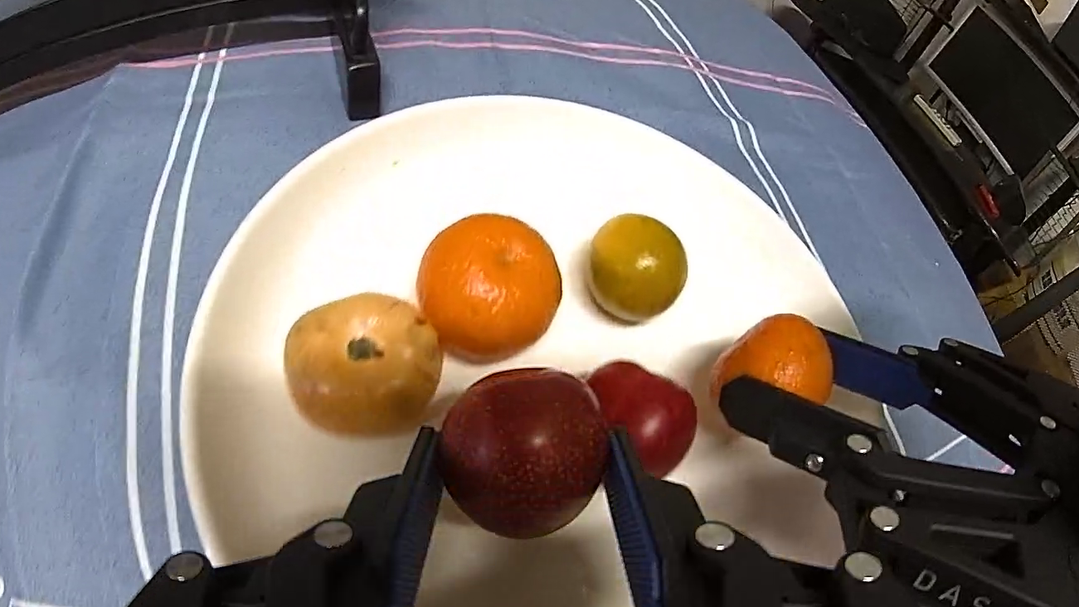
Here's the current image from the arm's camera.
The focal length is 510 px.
When handing tools across in bottom-to-top image order, which of the dark red plum or the orange mandarin at (489, 283) passes over last? -> the orange mandarin
Is pulling the tan fruit at (361, 374) to the right in the photo a way to move it away from the green-yellow citrus? -> no
Would 'it's to the right of the tan fruit at (361, 374)' be a correct hint for locating the green-yellow citrus in this photo? -> yes
